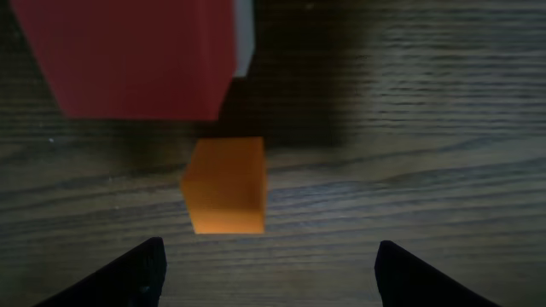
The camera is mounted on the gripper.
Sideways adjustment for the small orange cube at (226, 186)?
Left by 1.4 cm

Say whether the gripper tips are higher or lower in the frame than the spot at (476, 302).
Higher

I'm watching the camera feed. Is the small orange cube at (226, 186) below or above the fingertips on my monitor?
Above

